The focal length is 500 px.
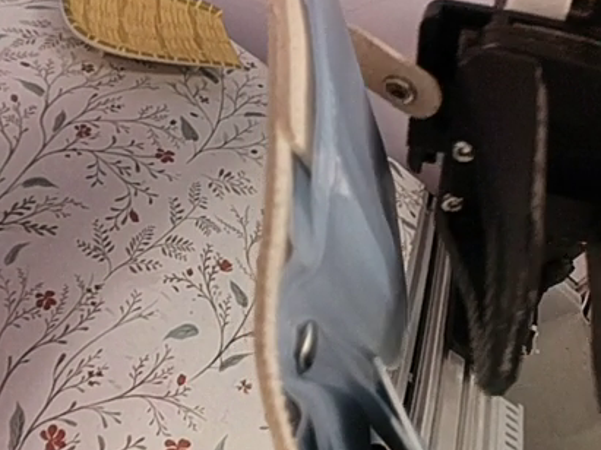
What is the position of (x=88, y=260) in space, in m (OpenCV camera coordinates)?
(-0.145, 0.025, 0.319)

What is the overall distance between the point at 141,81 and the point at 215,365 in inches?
11.68

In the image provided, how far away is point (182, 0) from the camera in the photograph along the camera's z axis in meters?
0.556

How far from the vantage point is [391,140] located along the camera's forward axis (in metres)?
0.675

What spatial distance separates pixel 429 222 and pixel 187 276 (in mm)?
338

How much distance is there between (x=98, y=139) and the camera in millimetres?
392

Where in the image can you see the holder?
(294, 310)

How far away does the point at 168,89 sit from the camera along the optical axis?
48.6 cm

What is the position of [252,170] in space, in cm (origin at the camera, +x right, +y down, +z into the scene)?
(-4.6, -5.2, 47.5)

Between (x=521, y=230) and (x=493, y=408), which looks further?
(x=493, y=408)

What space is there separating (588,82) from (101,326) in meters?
0.292

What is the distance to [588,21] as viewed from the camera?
0.396 ft

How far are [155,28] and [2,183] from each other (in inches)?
11.45

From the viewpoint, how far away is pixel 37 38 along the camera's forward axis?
0.423 metres

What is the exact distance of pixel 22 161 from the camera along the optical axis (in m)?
0.335

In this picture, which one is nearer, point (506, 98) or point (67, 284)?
point (506, 98)

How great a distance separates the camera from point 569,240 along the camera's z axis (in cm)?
14.7

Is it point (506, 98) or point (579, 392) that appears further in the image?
point (579, 392)

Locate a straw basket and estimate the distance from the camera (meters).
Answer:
[151,16], 0.529 meters
